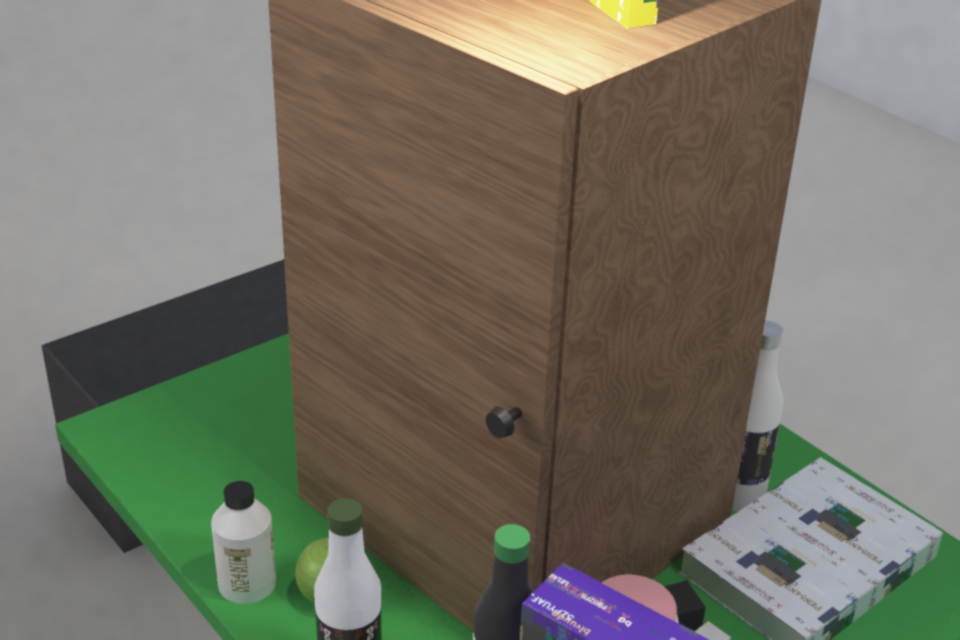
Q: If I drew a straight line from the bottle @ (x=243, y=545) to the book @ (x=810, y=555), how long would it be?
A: 0.59 m
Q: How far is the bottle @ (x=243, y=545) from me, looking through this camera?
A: 1.34 m
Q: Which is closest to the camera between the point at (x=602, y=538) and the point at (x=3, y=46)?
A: the point at (x=602, y=538)
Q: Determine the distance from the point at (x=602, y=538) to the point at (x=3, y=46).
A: 4.18 m
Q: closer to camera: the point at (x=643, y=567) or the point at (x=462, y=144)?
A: the point at (x=462, y=144)
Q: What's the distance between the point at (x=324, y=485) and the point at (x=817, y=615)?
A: 0.53 m
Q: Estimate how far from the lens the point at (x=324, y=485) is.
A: 1.46 m
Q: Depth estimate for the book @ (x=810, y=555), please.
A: 1.41 m
